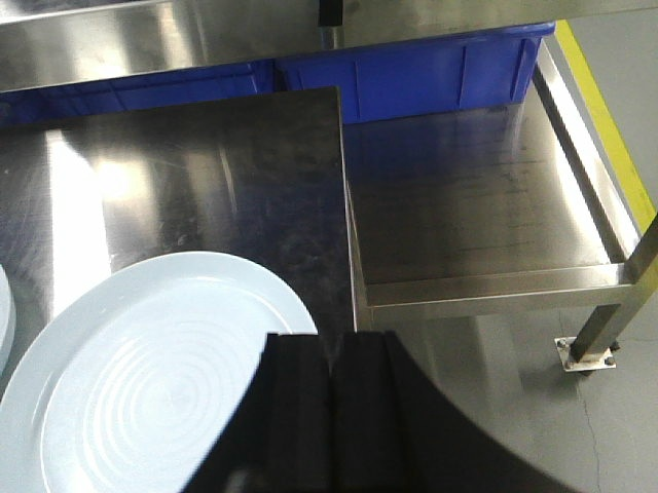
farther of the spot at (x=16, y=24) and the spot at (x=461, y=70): the spot at (x=461, y=70)
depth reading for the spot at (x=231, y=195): 39 centimetres
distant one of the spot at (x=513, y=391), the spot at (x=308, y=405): the spot at (x=513, y=391)
